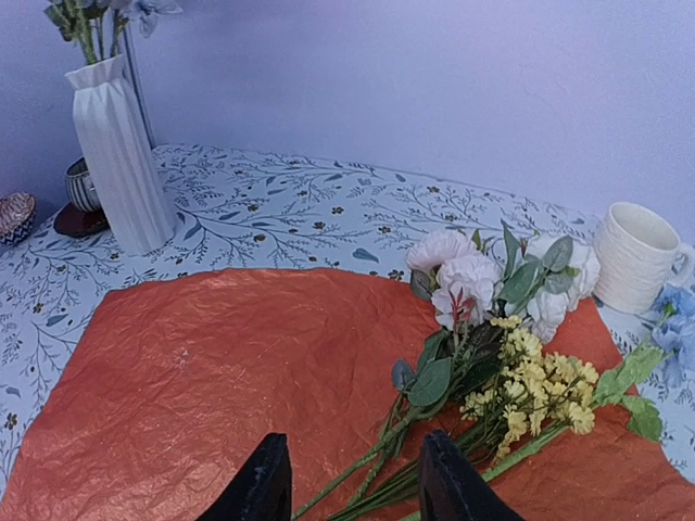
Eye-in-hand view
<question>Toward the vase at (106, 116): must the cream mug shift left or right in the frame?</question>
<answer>left</answer>
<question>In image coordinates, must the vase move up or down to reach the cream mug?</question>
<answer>down</answer>
